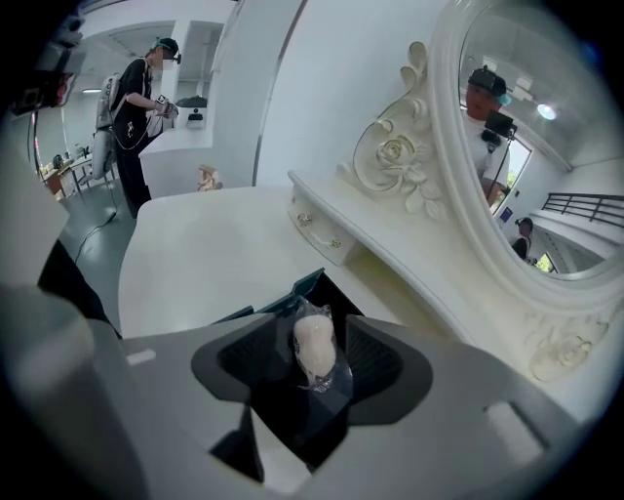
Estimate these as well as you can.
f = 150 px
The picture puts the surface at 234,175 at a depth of 76.3 cm.
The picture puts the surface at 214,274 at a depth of 18.2 cm.
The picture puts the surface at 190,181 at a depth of 62.0 cm.
